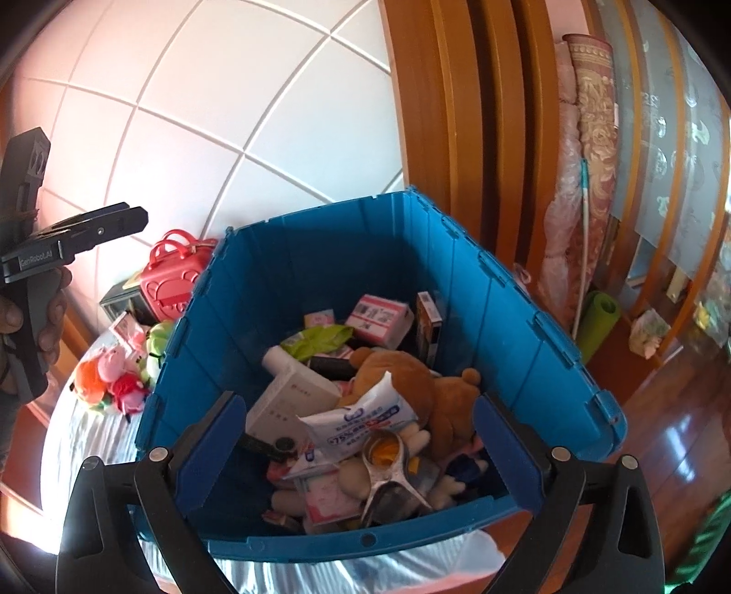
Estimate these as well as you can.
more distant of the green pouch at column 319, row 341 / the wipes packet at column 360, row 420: green pouch
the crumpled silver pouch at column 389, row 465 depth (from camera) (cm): 25.0
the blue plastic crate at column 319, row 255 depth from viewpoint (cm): 61.0
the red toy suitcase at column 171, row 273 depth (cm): 65.4
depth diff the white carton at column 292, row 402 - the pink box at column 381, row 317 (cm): -19.8
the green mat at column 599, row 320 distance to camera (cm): 83.8
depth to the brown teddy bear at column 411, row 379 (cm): 32.8
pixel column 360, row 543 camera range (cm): 12.6
